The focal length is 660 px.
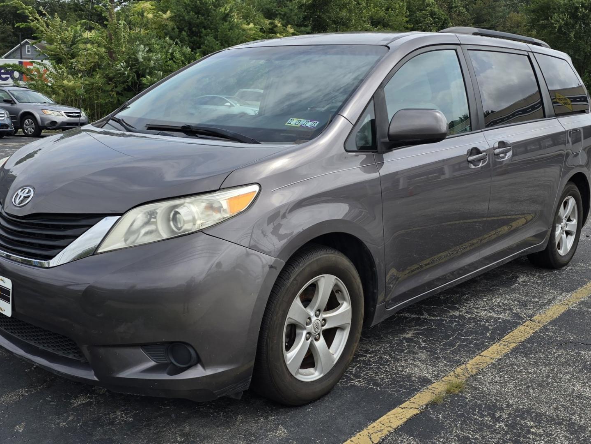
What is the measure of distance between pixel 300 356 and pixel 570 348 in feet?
5.89

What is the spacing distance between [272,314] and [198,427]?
58cm

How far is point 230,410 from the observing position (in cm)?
291

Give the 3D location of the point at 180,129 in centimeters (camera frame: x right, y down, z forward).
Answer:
(-58, -47, 334)

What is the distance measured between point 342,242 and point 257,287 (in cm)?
71

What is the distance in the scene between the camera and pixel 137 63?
1948cm

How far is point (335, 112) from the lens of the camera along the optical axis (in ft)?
10.4

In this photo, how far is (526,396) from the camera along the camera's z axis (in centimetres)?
315

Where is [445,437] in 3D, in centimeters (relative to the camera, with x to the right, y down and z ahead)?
(63, 90, 276)

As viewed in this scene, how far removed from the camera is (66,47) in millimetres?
21309

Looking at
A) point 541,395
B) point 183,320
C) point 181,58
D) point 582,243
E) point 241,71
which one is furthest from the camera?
point 181,58

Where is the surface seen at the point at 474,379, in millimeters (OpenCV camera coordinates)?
(902, 792, 3323)

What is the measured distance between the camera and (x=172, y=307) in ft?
7.94

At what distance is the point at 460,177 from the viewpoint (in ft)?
12.3

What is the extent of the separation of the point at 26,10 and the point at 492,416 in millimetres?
22509

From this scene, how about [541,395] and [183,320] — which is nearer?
[183,320]

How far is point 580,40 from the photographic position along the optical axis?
46.7 m

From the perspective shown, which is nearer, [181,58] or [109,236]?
[109,236]

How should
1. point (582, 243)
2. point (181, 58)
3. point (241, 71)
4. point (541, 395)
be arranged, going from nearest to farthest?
point (541, 395), point (241, 71), point (582, 243), point (181, 58)

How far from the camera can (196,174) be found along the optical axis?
2.65 m

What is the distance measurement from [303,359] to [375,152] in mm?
1061

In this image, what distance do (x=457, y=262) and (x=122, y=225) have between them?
84.2 inches

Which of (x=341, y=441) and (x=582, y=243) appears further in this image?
(x=582, y=243)
